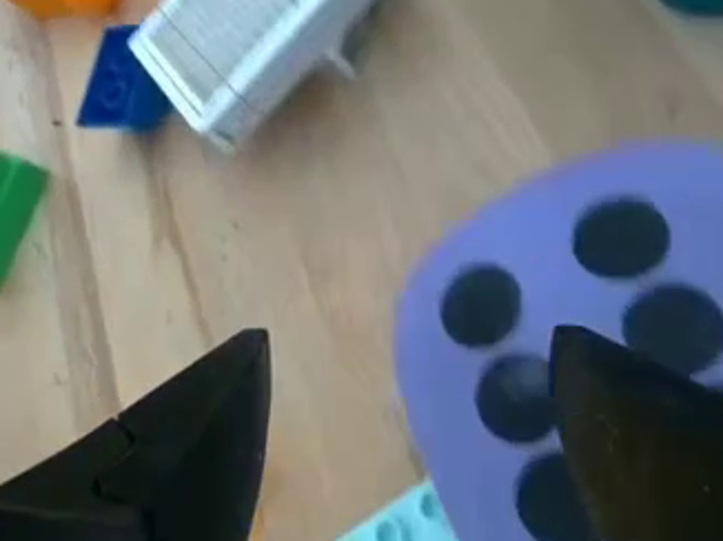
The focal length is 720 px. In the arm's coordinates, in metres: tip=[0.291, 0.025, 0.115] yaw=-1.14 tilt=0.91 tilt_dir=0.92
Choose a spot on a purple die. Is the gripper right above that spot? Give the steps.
Purple die: pixel (637, 247)
Where the gripper would land: (480, 389)
Offset right in the picture: about 0.032 m
Offset up in the picture: about 0.022 m
Picture right, in the arm's axes = (cos(yaw), sin(yaw)) = (cos(-1.14), sin(-1.14)) = (0.418, -0.909)
Picture up, in the arm's axes = (-sin(yaw), cos(yaw)) = (0.909, 0.418)
Move = offset right * picture right + offset up * picture up = 0.032 * (0.418, -0.909) + 0.022 * (0.909, 0.418) = (0.033, -0.020) m
Target = tip + move = (0.291, 0.025) + (0.033, -0.020) = (0.324, 0.005) m
Distance to move = sqrt(0.033^2 + (-0.020)^2) = 0.039 m
Lined up (within 0.02 m)? 0.039 >= 0.02, so no
